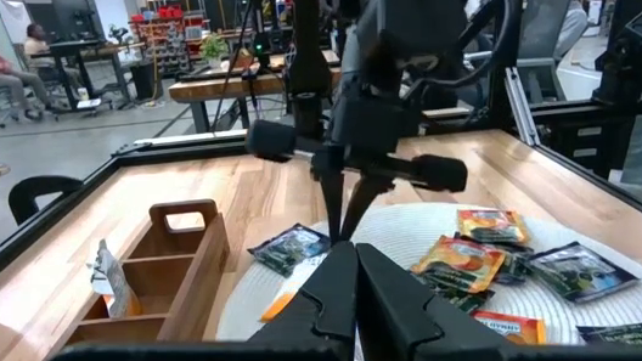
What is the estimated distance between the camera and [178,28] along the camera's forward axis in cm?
393.7

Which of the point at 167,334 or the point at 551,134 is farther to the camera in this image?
the point at 551,134

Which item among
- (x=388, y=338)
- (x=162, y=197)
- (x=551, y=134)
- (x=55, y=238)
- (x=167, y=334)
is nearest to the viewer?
(x=388, y=338)

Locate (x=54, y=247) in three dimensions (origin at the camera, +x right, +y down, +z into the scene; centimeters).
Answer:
(-32.6, 8.2, 47.8)

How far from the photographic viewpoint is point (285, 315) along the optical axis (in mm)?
64

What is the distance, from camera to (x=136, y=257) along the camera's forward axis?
36.7 centimetres

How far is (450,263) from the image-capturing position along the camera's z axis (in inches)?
14.05

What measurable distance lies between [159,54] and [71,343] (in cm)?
421.6

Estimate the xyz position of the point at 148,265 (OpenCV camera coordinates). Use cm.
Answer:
(-15.1, 7.5, 34.4)

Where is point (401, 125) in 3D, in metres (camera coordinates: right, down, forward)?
(0.058, -0.039, 0.284)

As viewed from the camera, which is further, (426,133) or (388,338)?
(426,133)

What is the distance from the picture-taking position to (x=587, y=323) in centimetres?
28.6

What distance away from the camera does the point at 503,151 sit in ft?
2.07

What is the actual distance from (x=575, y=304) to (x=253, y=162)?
0.52 meters

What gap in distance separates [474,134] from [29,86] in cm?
450.4

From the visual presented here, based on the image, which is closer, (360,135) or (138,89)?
(360,135)

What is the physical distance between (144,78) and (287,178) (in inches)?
158.32

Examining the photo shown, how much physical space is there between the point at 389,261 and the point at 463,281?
0.903 feet

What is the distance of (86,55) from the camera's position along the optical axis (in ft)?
13.07

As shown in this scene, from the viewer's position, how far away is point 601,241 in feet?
1.25

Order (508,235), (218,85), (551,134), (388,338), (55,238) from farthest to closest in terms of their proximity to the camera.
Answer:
(218,85)
(551,134)
(55,238)
(508,235)
(388,338)

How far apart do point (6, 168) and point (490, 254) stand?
360.0 centimetres

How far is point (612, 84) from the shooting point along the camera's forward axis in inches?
27.46
